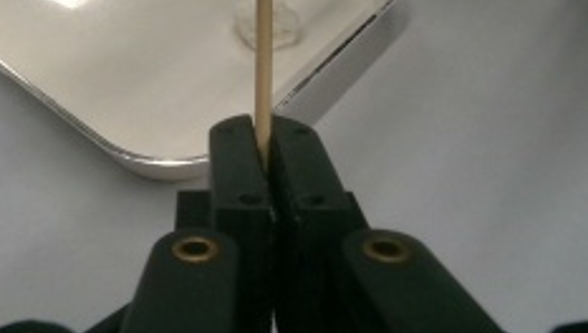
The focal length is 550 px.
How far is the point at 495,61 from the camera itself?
22.0 centimetres

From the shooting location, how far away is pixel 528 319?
6.23 inches

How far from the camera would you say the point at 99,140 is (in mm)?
146

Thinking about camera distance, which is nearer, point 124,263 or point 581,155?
point 124,263

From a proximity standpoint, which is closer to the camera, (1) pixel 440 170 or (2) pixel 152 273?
(2) pixel 152 273

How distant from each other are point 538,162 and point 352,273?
0.143m

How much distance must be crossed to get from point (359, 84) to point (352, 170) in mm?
39

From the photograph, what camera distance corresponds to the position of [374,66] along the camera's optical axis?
20.8cm

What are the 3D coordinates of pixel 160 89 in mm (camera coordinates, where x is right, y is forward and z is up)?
(-46, 181, 26)

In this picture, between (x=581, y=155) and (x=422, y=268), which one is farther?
(x=581, y=155)

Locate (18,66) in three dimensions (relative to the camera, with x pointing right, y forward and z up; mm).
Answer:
(-96, 177, 35)

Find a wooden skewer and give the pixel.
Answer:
(261, 61)

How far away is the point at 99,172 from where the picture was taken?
0.525 ft

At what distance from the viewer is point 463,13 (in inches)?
9.29

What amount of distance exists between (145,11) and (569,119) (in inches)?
6.21

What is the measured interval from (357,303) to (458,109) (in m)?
0.147

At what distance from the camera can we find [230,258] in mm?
69

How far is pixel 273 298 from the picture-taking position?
85mm
